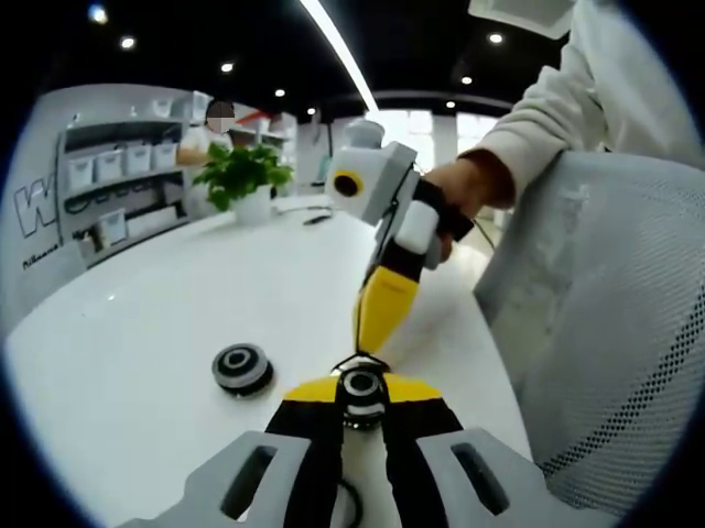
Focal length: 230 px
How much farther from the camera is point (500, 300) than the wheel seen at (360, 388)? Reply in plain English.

Looks like 4.0 in.

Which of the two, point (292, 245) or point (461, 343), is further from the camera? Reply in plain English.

point (292, 245)

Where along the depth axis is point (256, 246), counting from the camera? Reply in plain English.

The camera is 18.3 in from point (256, 246).

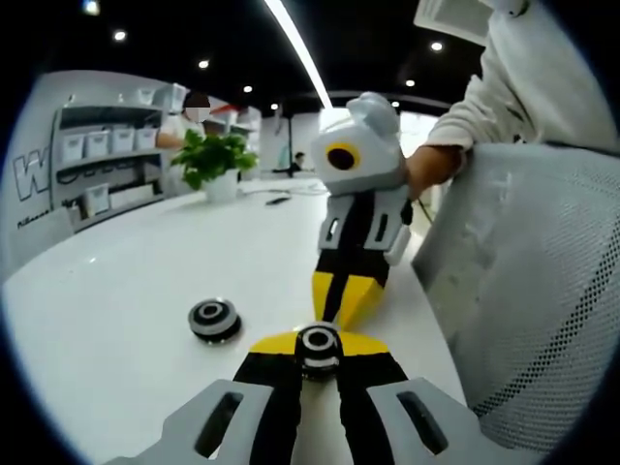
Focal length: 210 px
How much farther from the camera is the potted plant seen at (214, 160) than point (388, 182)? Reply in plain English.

Looks like 19.3 in.

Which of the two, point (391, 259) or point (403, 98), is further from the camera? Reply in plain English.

point (403, 98)

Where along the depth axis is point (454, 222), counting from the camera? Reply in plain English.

The camera is 8.5 in from point (454, 222).

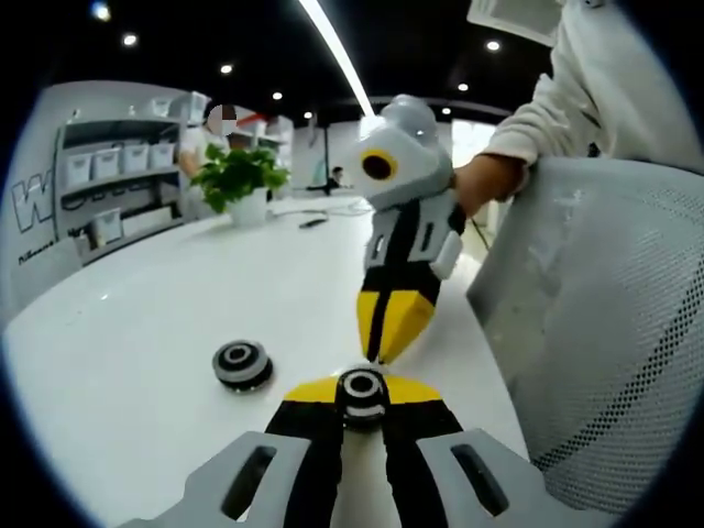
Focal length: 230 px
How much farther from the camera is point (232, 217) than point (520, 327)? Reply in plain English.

Looks like 21.4 in.

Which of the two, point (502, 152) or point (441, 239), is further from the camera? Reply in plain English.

point (502, 152)

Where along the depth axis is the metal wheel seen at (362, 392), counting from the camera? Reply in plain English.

The camera is 4.7 in from the metal wheel seen at (362, 392).

